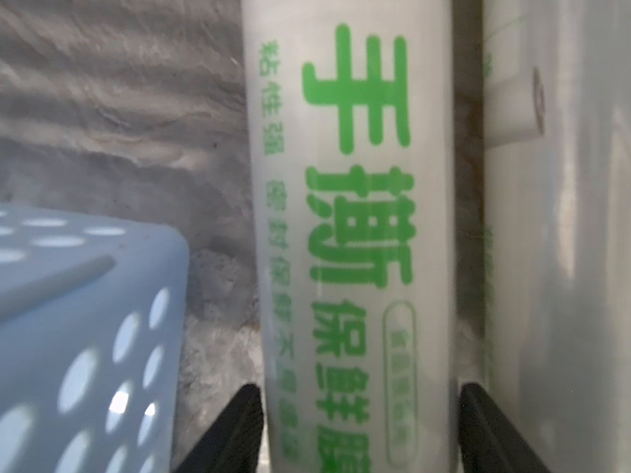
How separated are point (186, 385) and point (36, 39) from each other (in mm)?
109

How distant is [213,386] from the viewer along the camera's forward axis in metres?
0.132

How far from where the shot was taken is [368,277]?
0.239 feet

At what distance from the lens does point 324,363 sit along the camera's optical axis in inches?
3.09

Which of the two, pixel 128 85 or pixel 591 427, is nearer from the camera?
pixel 591 427

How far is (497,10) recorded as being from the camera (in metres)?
0.076

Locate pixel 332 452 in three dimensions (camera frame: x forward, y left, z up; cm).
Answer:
(8.1, -0.4, -4.1)

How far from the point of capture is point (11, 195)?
0.125 metres

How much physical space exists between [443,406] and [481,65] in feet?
0.298

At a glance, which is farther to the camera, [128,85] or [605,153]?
[128,85]

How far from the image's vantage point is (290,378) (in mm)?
83

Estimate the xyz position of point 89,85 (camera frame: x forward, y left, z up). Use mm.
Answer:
(118, 67, 43)

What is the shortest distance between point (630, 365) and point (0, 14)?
186 millimetres

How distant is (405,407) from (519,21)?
0.081 meters

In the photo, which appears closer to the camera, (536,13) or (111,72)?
(536,13)

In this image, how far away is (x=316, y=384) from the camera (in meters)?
0.080

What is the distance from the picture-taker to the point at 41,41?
0.117 m

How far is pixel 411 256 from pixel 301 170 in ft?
0.089

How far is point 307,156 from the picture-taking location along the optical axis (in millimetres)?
71

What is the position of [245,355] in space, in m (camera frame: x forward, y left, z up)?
(0.129, 0.021, -0.035)
